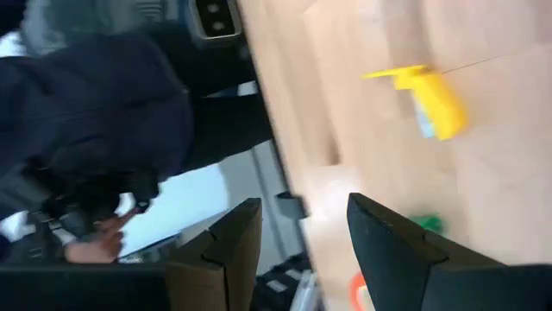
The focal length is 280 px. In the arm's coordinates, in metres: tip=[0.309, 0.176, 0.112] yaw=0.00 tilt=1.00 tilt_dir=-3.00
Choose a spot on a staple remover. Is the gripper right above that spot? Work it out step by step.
Staple remover: at (441, 105)
Spot straight below the gripper: (455, 141)
Offset right in the picture ≈ -0.006 m
Offset up in the picture ≈ 0.022 m
Picture right, in the arm's axes = (cos(yaw), sin(yaw)) = (cos(0.00), sin(0.00)) = (1.000, 0.000)
Picture up, in the arm's axes = (-sin(yaw), cos(yaw)) = (0.000, 1.000)
Move = offset right × picture right + offset up × picture up = -0.006 × (1.000, 0.000) + 0.022 × (0.000, 1.000) = (-0.006, 0.022) m
New position = tip + move = (0.309, 0.176) + (-0.006, 0.022) = (0.303, 0.198) m
Length of the move = √((-0.006)² + 0.022²) = 0.023 m
Lined up (within 0.02 m)? 0.023 ≥ 0.02, so no
